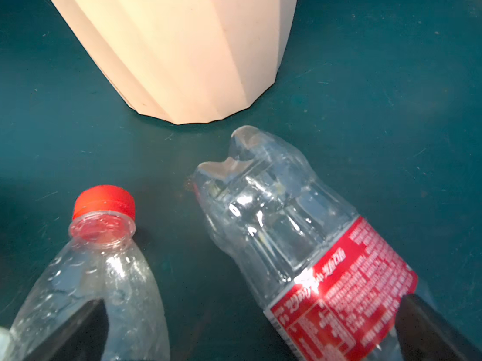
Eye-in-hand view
Moving the ribbed peach flowerpot only sideways to close the gap with the red-capped bottle at (101, 250), does it go right or left? -> Left.
Which way should a wrist camera swing, right or left, to re-center its view from the ribbed peach flowerpot to the red-capped bottle at (101, 250)? -> Left.
